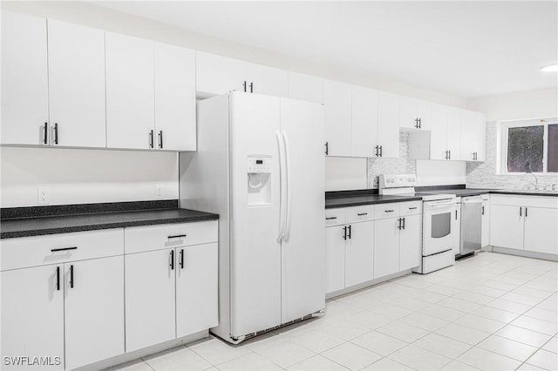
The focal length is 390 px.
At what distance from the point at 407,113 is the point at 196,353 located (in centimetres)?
388

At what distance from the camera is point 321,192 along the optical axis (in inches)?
132

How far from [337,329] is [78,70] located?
2699 millimetres

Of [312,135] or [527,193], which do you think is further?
[527,193]

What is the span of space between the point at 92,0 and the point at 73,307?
2208 millimetres

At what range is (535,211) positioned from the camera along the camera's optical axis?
5.52 meters

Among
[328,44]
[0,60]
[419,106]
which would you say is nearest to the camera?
[0,60]

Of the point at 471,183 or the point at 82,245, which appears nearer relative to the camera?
the point at 82,245

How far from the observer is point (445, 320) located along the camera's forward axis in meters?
3.34

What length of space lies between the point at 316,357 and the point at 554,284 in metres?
3.29

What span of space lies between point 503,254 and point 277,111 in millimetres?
4702

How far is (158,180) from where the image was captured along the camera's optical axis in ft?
11.0

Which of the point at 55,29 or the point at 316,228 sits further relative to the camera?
the point at 316,228

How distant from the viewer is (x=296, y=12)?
312 cm

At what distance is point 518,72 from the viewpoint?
4953mm

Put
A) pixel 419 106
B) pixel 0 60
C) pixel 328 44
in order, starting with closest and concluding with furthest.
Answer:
pixel 0 60
pixel 328 44
pixel 419 106

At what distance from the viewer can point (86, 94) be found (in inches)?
104

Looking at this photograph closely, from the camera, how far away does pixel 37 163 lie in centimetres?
279

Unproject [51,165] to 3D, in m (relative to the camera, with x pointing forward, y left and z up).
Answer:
(2.84, 1.66, 0.14)

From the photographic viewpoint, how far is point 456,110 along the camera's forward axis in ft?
19.6

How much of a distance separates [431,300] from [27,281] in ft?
11.1

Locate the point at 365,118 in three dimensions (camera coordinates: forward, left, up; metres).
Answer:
(4.55, -1.01, 0.78)

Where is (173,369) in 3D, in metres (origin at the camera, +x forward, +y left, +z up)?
(2.52, 0.68, -1.19)
